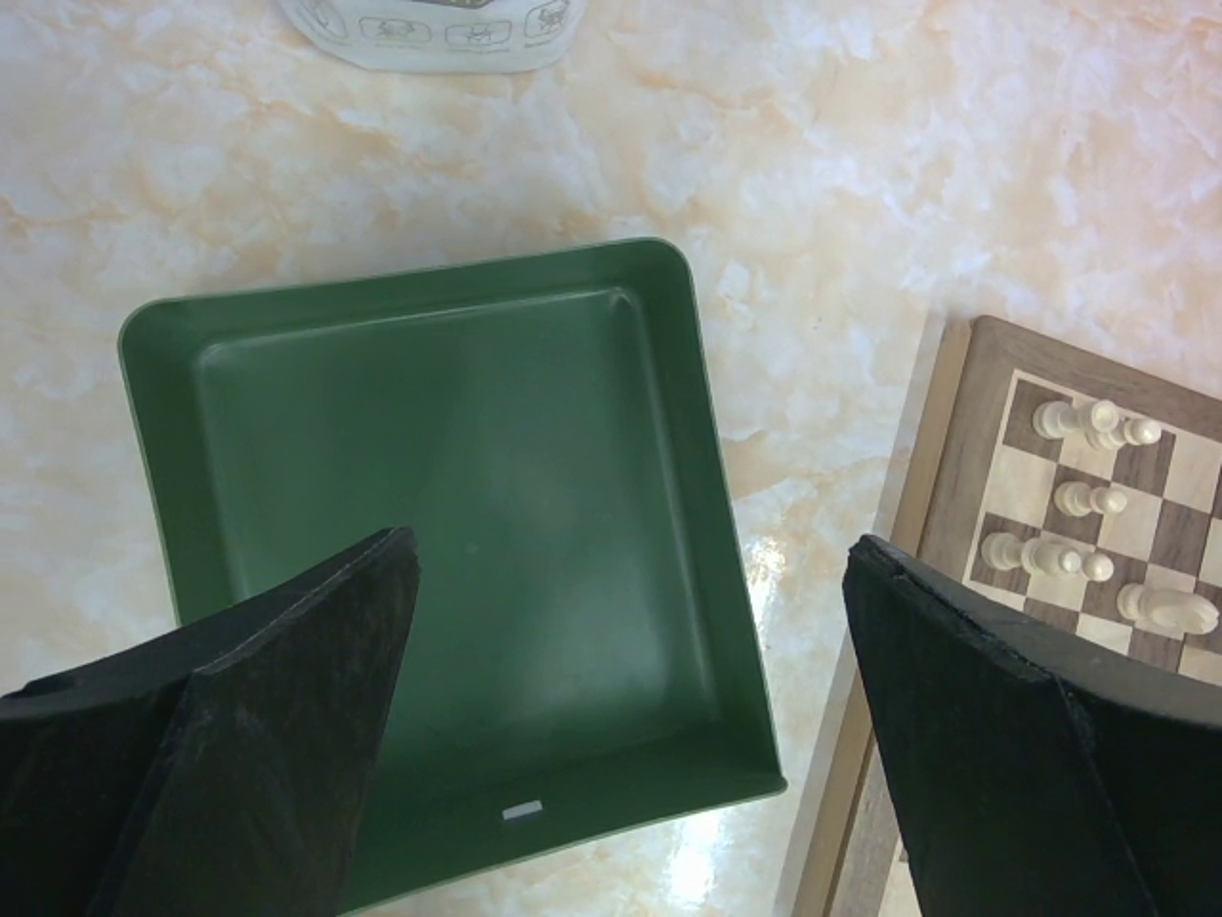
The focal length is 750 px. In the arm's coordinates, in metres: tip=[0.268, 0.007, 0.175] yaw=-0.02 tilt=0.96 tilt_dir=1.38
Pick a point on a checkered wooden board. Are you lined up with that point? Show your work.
Checkered wooden board: at (1165, 543)
Spot straight below the gripper: (538, 532)
Gap right in the image: about 0.287 m
Gap up in the image: about -0.006 m
Image right, in the arm's axes = (cos(yaw), sin(yaw)) = (cos(-0.02), sin(-0.02)) = (1.000, -0.020)
Image up, in the arm's axes = (-sin(yaw), cos(yaw)) = (0.020, 1.000)
Move = gap right * image right + gap up * image up = 0.287 * (1.000, -0.020) + (-0.006) * (0.020, 1.000) = (0.287, -0.012) m
Goal = tip + move = (0.268, 0.007) + (0.287, -0.012) = (0.555, -0.005) m
Distance to move = sqrt(0.287^2 + (-0.012)^2) = 0.287 m
Lined up (within 0.02 m)? 0.287 >= 0.02, so no
